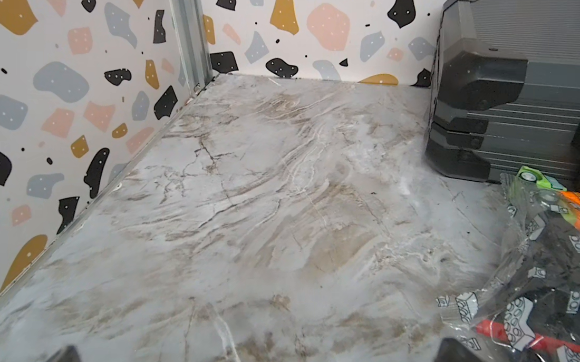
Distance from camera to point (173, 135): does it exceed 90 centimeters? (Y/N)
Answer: N
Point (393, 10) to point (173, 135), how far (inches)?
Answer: 12.0 inches
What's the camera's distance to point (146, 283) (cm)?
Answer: 24.8 centimeters
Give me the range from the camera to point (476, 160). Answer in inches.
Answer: 11.6 inches
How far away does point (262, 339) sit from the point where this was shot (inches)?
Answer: 8.6 inches
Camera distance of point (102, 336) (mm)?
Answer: 220 millimeters
